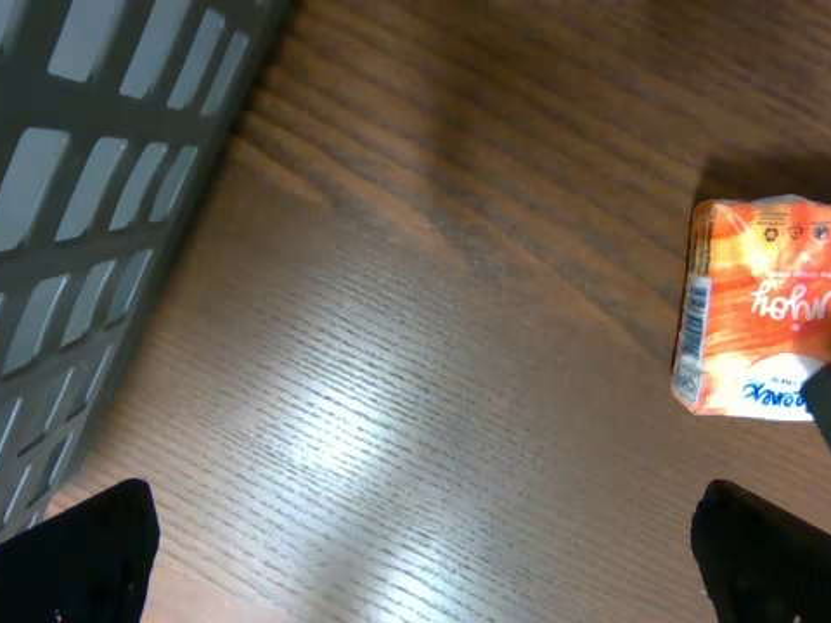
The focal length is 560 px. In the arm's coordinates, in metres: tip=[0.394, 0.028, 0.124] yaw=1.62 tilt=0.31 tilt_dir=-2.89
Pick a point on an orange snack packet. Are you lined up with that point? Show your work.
Orange snack packet: at (783, 250)
Going straight down, the gripper lands at: (440, 346)
Error right in the picture ≈ 0.112 m
Error up in the picture ≈ 0.042 m
Picture right, in the arm's axes = (cos(yaw), sin(yaw)) = (cos(1.62), sin(1.62)) = (-0.049, 0.999)
Picture up, in the arm's axes = (-sin(yaw), cos(yaw)) = (-0.999, -0.049)
Move = error right · picture right + error up · picture up = 0.112 · (-0.049, 0.999) + 0.042 · (-0.999, -0.049) = (-0.047, 0.110) m
New position = tip + move = (0.394, 0.028) + (-0.047, 0.110) = (0.347, 0.138) m
Distance to move = √((-0.047)² + 0.110²) = 0.120 m
Lined up (within 0.02 m)? 0.120 ≥ 0.02, so no
